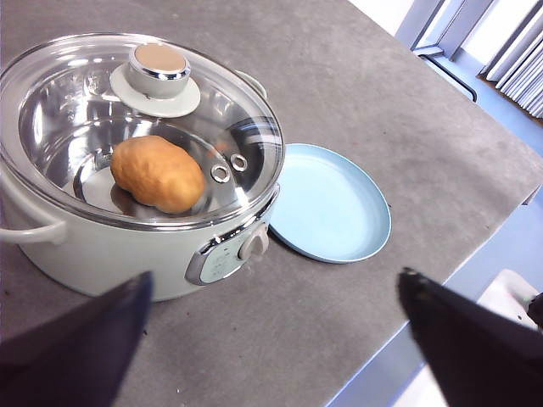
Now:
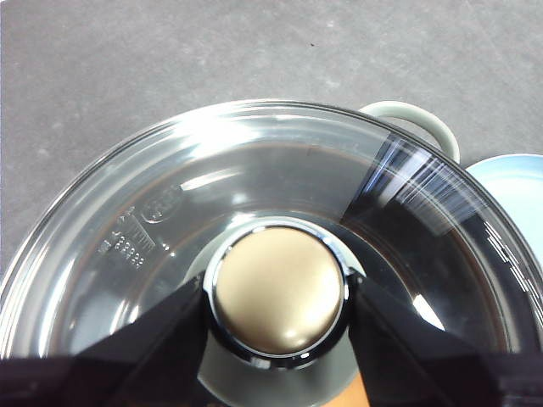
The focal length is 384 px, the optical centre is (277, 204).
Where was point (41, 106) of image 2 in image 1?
[5, 43]
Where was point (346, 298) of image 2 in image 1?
[188, 69]
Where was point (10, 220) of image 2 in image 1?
out of view
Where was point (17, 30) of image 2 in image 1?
out of view
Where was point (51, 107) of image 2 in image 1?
[12, 46]
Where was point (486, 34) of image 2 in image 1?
[320, 95]
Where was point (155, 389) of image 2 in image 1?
on the gripper
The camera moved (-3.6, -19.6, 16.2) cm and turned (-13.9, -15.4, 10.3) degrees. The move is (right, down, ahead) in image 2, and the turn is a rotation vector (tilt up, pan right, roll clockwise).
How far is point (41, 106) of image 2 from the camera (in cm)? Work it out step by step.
In image 1: (5, 43)
Lens distortion: small
With the camera's turn undone = (5, 43) rotated by (13.9, 15.4, -10.3) degrees = (87, -1)
Disparity in y = -1 − 106 = -107 px
Pixels from centre = -1 − 204 = -205 px
Depth = (focal length × move down − pixels from centre × move ahead) ÷ disparity = (384 × (-19.6) − (-205) × 16.2) ÷ (-107) = (-7526.4 − (-3321)) ÷ (-107) = -4205.4 ÷ (-107) = 39.3 cm
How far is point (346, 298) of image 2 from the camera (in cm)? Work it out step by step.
In image 1: (188, 69)
Lens distortion: small
With the camera's turn undone = (188, 69) rotated by (13.9, 15.4, -10.3) degrees = (255, -29)
Disparity in y = -29 − 298 = -327 px
Pixels from centre = -29 − 204 = -233 px
Depth = (focal length × move down − pixels from centre × move ahead) ÷ disparity = (384 × (-19.6) − (-233) × 16.2) ÷ (-327) = (-7526.4 − (-3774.6)) ÷ (-327) = -3751.8 ÷ (-327) = 11.5 cm
